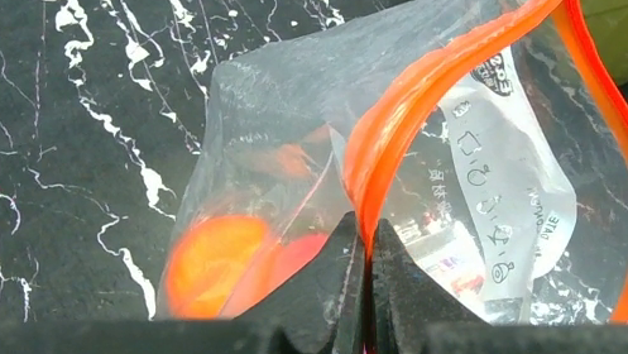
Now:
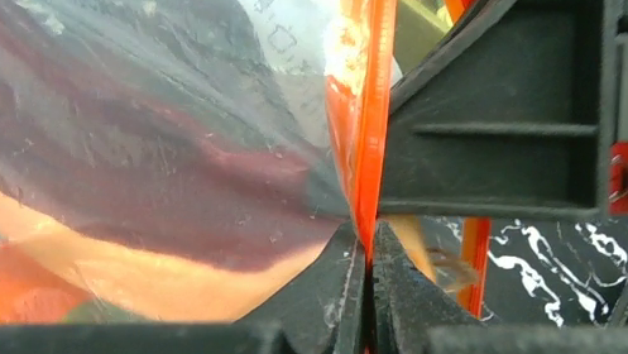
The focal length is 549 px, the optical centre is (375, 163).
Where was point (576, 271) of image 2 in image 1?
out of view
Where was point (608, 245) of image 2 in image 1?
out of view
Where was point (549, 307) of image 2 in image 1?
out of view
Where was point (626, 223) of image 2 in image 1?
out of view
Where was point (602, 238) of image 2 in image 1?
out of view
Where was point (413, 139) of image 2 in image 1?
moved
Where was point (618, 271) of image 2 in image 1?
out of view
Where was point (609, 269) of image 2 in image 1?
out of view
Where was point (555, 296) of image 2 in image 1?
out of view
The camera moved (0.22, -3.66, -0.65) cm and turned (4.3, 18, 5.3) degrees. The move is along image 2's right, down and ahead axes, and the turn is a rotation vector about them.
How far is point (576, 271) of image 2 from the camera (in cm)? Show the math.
In image 1: out of view, so can't triangulate
Estimated depth ≈ 51.3 cm
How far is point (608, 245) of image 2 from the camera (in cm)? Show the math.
In image 1: out of view, so can't triangulate
Estimated depth ≈ 54.6 cm
